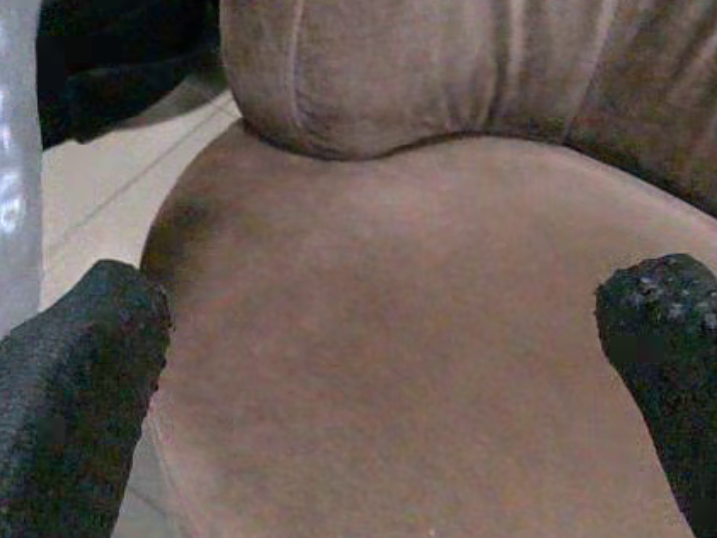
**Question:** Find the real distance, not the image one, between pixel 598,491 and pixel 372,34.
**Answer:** approximately 339 millimeters

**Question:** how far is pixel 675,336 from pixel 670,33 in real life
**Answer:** approximately 550 millimeters

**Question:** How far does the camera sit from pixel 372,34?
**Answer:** approximately 494 millimeters

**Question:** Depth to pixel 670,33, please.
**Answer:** approximately 553 millimeters

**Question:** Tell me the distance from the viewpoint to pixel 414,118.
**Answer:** approximately 572 millimeters

